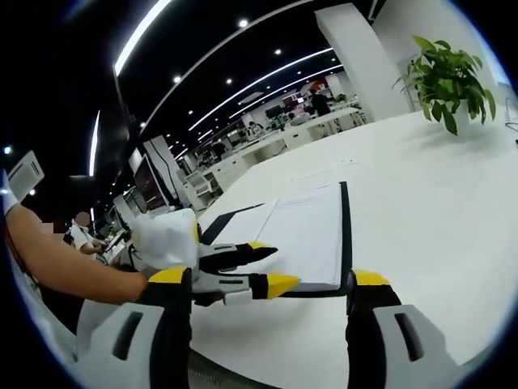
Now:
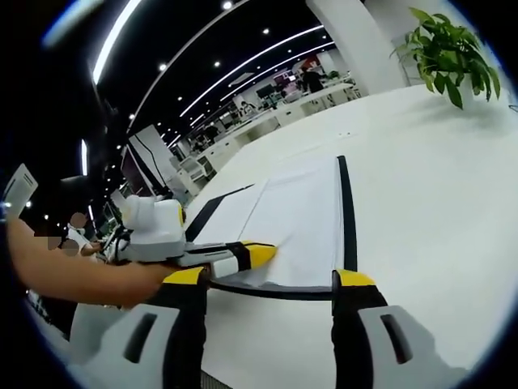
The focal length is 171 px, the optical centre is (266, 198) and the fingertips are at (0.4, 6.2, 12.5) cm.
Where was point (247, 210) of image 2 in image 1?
[257, 227]
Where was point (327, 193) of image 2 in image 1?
[329, 214]
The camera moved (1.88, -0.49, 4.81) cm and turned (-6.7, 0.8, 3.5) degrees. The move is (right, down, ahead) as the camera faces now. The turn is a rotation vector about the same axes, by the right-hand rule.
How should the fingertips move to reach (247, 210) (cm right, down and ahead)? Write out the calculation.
In image 1: (257, 227)
Lens distortion: small
With the camera's turn undone = (257, 227) rotated by (6.7, -0.8, -3.5) degrees = (256, 207)
Parallax in x = 256 − 247 = 9 px, too small to triangulate
Depth by eye ≈ 38.1 cm
Right of the camera = (x − centre x) × depth / focal length = (247 − 266) × 38.1 / 171 = -4.2 cm
Down from the camera = (y − centre y) × depth / focal length = (210 − 198) × 38.1 / 171 = 2.7 cm
Offset = (right, down, depth) − fingertips = (-4.2, 2.7, 38.1) − (0.4, 6.2, 12.5) = (-4.6, -3.5, 25.6) cm
Between the fingers? no
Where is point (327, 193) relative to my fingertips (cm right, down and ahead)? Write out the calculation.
In image 1: (329, 214)
Lens distortion: small
With the camera's turn undone = (329, 214) rotated by (6.7, -0.8, -3.5) degrees = (326, 190)
Parallax in y = 190 − 193 = -3 px, too small to triangulate
Depth by eye ≈ 27.5 cm
Right of the camera ≈ 10.3 cm
Down from the camera ≈ -0.9 cm
Offset = (right, down, depth) − fingertips = (10.3, -0.9, 27.5) − (0.4, 6.2, 12.5) = (9.9, -7.1, 15.0) cm
Between the fingers? no
